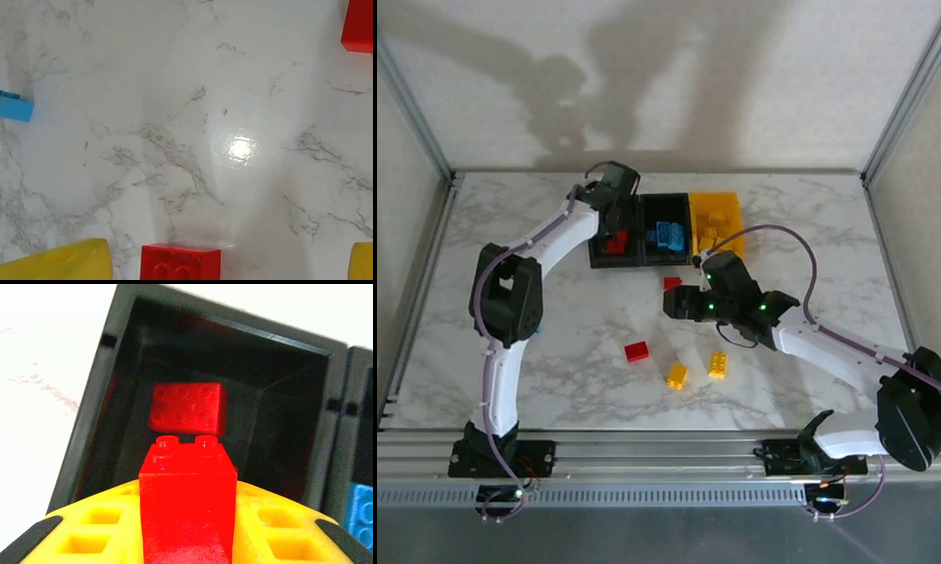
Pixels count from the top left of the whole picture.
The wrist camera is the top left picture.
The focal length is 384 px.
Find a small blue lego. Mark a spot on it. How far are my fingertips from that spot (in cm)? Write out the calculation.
Where the fingertips would meet: at (230, 260), depth ≈ 9.3 cm
Small blue lego: at (7, 105), depth ≈ 34.6 cm
Ahead = object depth - fingertip depth = 34.6 - 9.3 = 25.3 cm
Right of the fingertips ≈ -20.2 cm
Down from the fingertips ≈ -4.3 cm
Total distance = √(ahead² + right² + down²) = √(25.3² + (-20.2)² + (-4.3)²) = 32.7 cm
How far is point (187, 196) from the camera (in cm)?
25.9
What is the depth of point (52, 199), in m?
0.33
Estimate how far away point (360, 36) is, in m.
0.21
